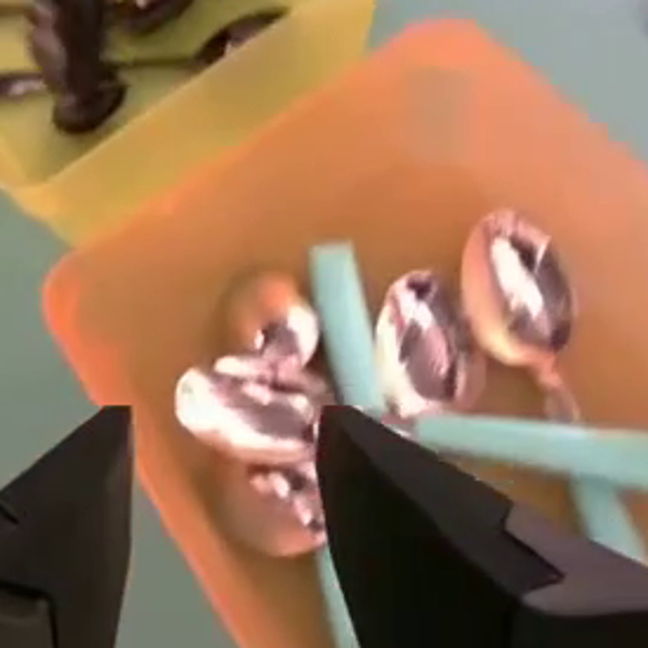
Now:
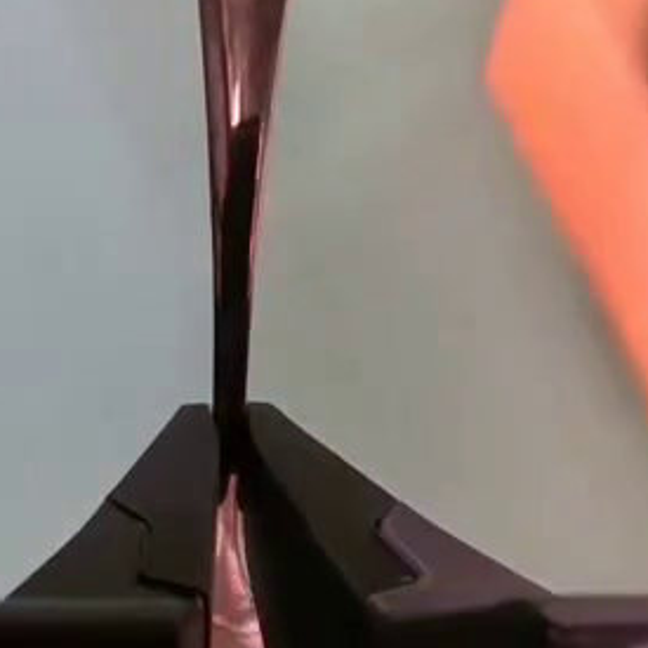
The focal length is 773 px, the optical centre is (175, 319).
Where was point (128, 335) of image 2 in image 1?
out of view
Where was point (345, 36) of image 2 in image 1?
[45, 370]
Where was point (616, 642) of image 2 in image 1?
on the gripper
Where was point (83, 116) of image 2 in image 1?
out of view
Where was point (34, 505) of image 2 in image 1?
out of view
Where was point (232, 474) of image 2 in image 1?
on the gripper
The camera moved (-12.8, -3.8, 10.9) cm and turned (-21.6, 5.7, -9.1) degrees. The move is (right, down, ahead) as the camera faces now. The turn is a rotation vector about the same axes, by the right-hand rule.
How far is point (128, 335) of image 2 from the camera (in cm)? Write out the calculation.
In image 1: out of view, so can't triangulate
Estimated depth ≈ 20.7 cm
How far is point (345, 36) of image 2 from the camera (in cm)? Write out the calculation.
In image 1: (45, 370)
Lens distortion: small
Without the rotation = (45, 370) rotated by (21.6, -5.7, 9.1) degrees = (-28, 39)
Shift in x = -28 - 345 = -373 px
Pixels from centre = -28 - 175 = -203 px
Depth = (focal length · move right - pixels from centre · move ahead) / shift = (773 · (-12.8) - (-203) · 10.9) / (-373) = (-9894.4 - (-2212.7)) / (-373) = -7681.7 / (-373) = 20.6 cm
